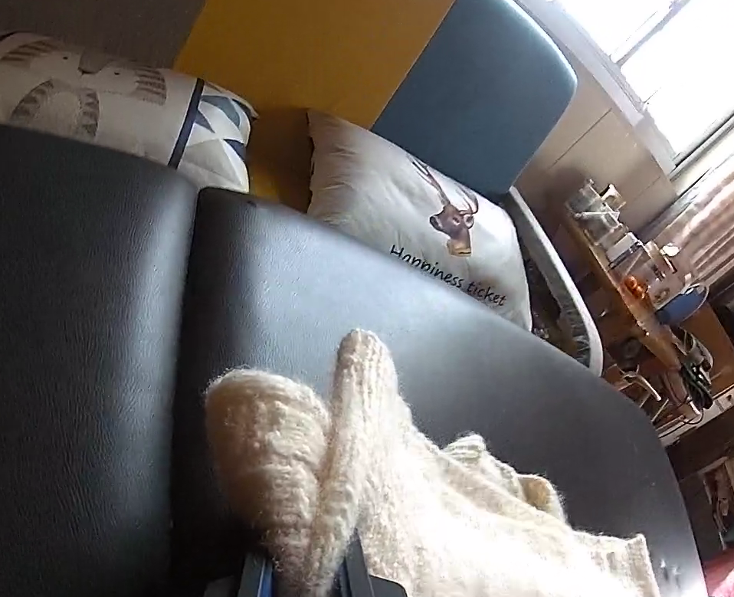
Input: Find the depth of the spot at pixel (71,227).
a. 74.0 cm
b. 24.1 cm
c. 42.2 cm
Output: b
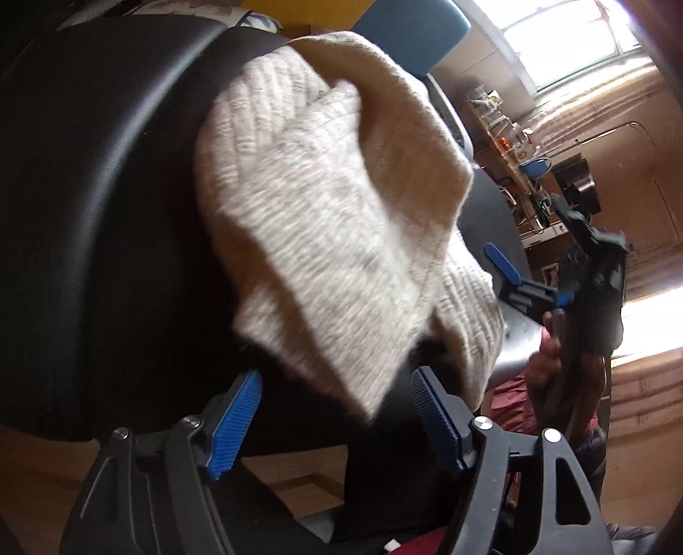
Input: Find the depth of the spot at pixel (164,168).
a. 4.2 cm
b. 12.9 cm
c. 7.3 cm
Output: b
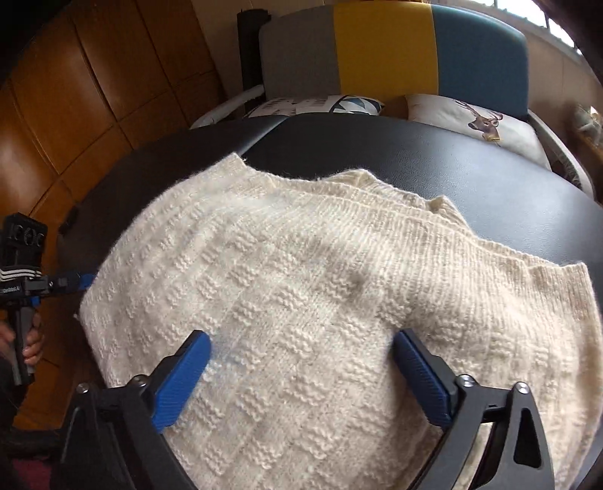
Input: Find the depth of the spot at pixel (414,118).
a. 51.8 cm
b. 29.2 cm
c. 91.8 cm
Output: a
